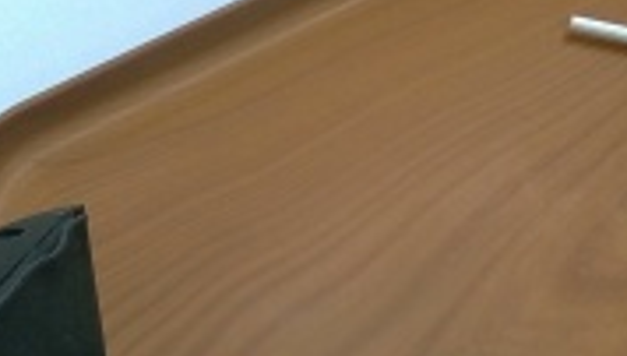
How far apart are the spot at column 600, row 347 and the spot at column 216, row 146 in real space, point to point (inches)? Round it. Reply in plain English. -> Straight-line distance, the spot at column 600, row 347 to the spot at column 216, row 146: 5 inches.
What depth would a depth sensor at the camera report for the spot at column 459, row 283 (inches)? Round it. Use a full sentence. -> The camera sees the spot at column 459, row 283 at a depth of 8 inches.
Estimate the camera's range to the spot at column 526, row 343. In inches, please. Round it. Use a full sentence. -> Relative to the camera, the spot at column 526, row 343 sits at a depth of 7 inches.
